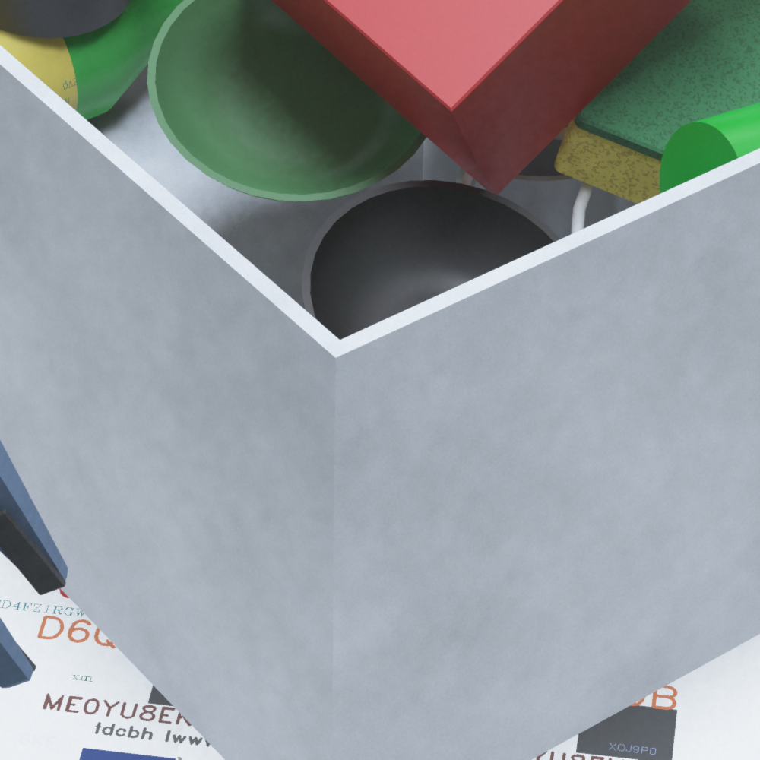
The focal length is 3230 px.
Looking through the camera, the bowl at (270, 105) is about 1250 mm away.
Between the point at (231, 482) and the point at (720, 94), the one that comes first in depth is the point at (231, 482).
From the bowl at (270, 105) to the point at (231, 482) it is 269 mm.
